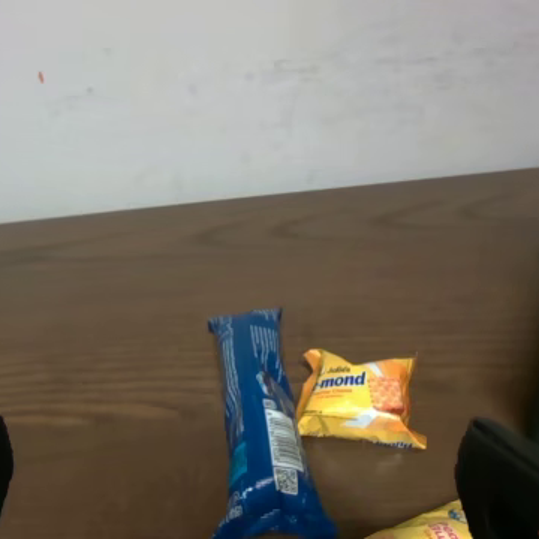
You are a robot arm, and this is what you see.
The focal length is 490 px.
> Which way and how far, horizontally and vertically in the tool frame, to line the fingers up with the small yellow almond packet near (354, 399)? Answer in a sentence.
It's 7.2 cm right and 11.6 cm down in the gripper's frame.
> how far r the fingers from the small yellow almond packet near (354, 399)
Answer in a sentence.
The gap from the gripper tips to the small yellow almond packet near (354, 399) is around 20.1 cm.
